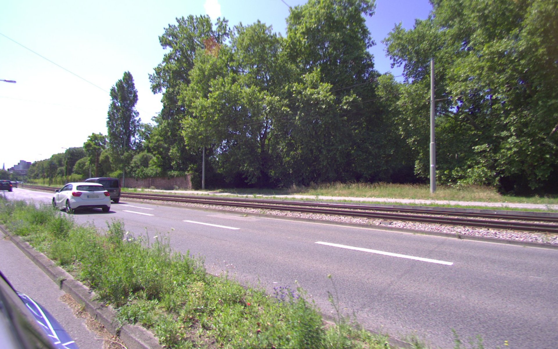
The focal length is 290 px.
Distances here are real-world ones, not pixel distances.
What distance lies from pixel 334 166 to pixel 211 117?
48.7ft

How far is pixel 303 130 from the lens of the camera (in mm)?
29364

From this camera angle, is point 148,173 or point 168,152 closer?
point 168,152

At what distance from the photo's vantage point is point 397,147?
3209 cm

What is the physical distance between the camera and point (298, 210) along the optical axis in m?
13.9

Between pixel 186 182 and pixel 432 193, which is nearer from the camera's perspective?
pixel 432 193

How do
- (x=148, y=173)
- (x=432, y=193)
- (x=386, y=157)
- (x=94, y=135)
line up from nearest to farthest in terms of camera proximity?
(x=432, y=193), (x=386, y=157), (x=148, y=173), (x=94, y=135)

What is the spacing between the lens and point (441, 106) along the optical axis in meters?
26.9

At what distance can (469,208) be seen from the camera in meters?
14.0

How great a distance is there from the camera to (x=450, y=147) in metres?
26.3

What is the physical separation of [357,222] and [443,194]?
1209 cm

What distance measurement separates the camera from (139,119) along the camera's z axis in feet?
200

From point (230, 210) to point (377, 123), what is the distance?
30.9 metres

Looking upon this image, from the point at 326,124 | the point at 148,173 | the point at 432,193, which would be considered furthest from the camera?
the point at 148,173

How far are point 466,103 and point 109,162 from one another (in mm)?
68089

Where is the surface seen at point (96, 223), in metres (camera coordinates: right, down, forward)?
(-6.39, 1.75, 10.43)

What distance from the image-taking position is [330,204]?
58.8 feet

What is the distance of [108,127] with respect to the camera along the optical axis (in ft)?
191

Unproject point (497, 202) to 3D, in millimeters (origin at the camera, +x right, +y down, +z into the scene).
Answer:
(12747, 1629, 16560)

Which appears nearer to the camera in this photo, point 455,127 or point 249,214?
point 249,214

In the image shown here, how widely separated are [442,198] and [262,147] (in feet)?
79.5

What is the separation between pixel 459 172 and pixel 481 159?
2173 millimetres

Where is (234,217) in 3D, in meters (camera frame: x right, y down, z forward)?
(-1.80, 1.91, 12.99)
